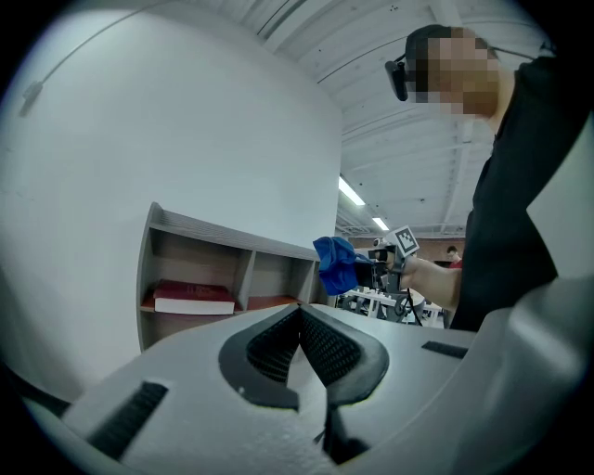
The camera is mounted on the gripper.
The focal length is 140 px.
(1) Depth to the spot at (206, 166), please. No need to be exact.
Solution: Approx. 44cm
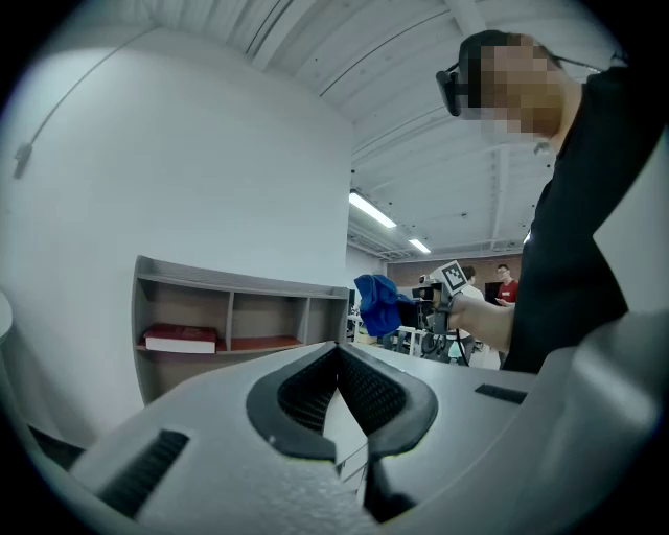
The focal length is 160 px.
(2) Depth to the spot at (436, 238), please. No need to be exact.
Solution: Approx. 379cm
